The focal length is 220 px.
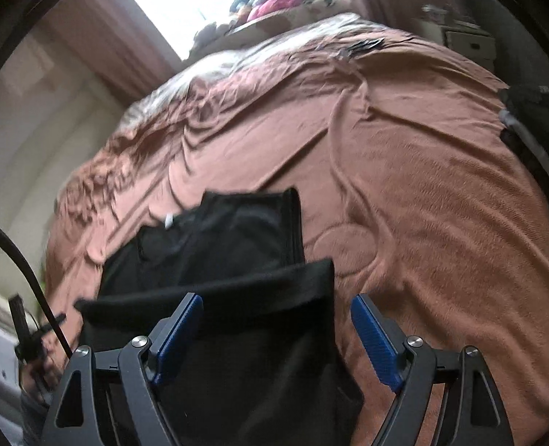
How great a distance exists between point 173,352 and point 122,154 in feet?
3.250

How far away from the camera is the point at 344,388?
150mm

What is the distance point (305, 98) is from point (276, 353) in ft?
1.595

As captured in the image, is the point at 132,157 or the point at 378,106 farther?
the point at 132,157

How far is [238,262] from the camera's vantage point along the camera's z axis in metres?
0.283

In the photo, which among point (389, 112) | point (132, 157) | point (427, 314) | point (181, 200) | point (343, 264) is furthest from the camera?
point (132, 157)

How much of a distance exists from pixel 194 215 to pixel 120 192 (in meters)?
0.521

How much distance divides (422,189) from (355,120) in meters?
0.197

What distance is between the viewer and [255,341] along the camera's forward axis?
207 millimetres

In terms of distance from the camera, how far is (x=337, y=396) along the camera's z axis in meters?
0.147

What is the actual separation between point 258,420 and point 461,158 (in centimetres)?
39.6

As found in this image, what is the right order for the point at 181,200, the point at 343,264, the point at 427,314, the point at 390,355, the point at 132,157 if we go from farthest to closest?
the point at 132,157
the point at 181,200
the point at 343,264
the point at 427,314
the point at 390,355

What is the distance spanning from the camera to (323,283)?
18.7 centimetres

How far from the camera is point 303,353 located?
18.5 centimetres

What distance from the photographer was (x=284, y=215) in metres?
0.292

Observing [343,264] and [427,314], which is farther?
[343,264]

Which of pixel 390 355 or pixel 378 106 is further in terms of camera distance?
pixel 378 106

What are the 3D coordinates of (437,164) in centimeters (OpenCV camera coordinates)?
(21.6, -8.2, 23.4)

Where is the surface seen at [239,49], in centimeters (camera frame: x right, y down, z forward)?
(-22.9, -112.6, 112.2)

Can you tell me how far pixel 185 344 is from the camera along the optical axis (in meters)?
0.083

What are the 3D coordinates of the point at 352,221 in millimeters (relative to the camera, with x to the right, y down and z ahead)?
(89, -2, 248)

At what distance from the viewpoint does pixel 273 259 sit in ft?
0.854

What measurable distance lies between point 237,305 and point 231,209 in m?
0.185
